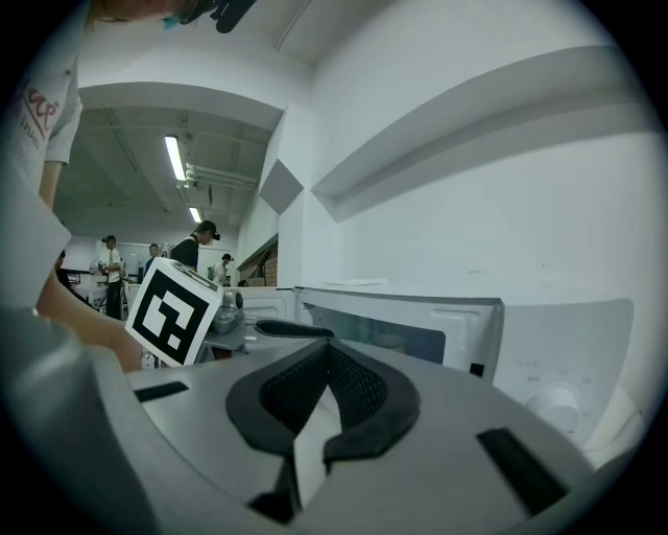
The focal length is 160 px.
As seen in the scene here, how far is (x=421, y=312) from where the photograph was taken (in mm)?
138

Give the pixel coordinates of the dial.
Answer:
[559,402]

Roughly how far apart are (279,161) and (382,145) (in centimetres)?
50.1

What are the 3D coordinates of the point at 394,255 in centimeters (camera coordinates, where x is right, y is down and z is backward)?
(21.6, -2.7, -54.1)

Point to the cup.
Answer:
(392, 340)

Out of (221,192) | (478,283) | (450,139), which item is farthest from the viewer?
(221,192)

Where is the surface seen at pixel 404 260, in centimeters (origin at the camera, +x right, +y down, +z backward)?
(24.0, -0.8, -50.6)

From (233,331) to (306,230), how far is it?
2.100 feet

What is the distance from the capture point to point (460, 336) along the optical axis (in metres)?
0.106

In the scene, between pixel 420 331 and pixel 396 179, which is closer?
pixel 420 331

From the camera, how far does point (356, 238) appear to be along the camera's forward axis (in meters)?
0.700

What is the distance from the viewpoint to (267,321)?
0.166m

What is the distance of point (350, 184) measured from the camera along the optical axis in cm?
71.2

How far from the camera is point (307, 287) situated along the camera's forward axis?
31.5 centimetres

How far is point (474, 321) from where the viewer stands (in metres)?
0.099

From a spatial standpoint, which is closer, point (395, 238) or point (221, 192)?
point (395, 238)

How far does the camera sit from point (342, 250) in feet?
2.542

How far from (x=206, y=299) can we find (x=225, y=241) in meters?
6.105

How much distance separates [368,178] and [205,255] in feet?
19.470
